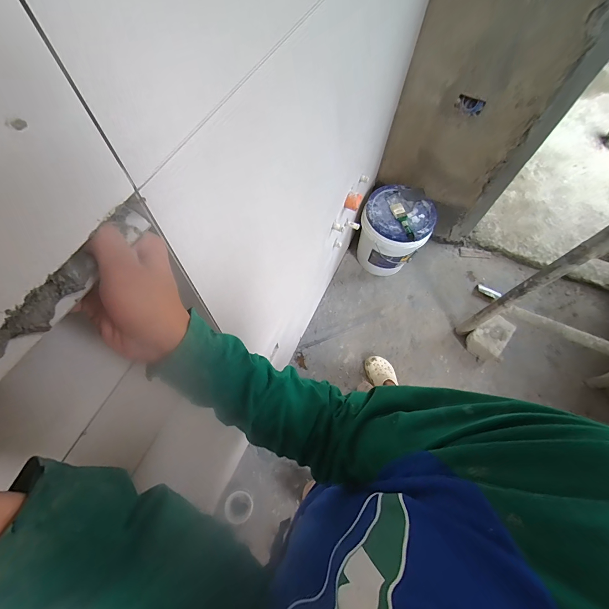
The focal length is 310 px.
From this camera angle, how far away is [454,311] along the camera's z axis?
162.0cm

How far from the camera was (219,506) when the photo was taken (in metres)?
1.120

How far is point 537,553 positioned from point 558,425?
0.075 metres

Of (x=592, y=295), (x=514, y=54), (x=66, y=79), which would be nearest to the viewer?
(x=66, y=79)

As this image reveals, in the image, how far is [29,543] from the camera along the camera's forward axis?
0.577ft

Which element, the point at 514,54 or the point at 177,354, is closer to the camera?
the point at 177,354

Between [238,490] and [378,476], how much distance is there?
1.091m

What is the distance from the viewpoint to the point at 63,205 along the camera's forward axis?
0.595 ft

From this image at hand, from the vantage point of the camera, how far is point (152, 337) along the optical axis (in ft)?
0.760

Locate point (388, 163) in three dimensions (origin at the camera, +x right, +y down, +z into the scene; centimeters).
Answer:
(42.5, -71.6, 156.2)

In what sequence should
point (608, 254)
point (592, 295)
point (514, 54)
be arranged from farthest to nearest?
point (592, 295) → point (514, 54) → point (608, 254)

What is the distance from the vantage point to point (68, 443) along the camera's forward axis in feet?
1.366

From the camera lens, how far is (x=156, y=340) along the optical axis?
234 millimetres

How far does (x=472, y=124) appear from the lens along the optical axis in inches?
50.23

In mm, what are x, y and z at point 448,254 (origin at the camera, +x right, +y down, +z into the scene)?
(871, -299, 1863)

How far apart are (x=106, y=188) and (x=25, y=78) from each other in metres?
0.067

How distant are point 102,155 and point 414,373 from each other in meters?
1.599

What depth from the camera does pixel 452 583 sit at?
0.525 ft

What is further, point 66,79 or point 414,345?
point 414,345

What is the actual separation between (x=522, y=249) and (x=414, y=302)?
2.588 ft

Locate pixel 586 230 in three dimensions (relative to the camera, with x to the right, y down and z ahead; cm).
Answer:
(183.3, -48.5, 200.8)

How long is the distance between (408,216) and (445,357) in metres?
0.720

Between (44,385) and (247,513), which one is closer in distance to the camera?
(44,385)
